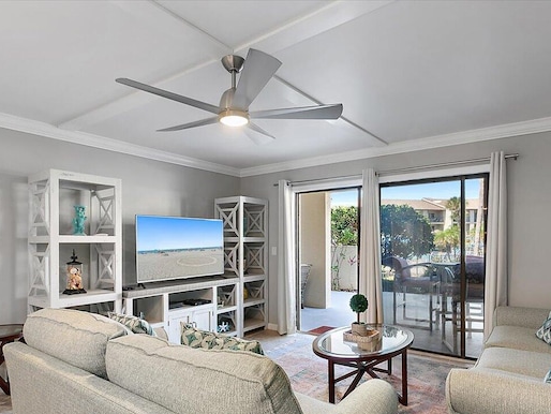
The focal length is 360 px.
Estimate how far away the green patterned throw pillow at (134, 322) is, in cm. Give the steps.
Edge pixels: (107, 313), (155, 335)
True size: about 26.6 cm
Apparent size = sqrt((155 - 107)^2 + (335 - 313)^2) = 53 px
Depth = focal length * true size / apparent size = 360 * 26.6 / 53 = 180.7 cm
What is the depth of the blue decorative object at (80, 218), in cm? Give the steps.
Edge pixels: (80, 205), (78, 235)
True size: about 28.2 cm
Apparent size = sqrt((80 - 78)^2 + (235 - 205)^2) = 30 px
Depth = focal length * true size / apparent size = 360 * 28.2 / 30 = 338.4 cm
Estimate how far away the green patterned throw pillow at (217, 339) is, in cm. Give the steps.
Edge pixels: (181, 332), (263, 353)
True size: about 37.5 cm
Apparent size = sqrt((263 - 181)^2 + (353 - 332)^2) = 85 px
Depth = focal length * true size / apparent size = 360 * 37.5 / 85 = 158.8 cm
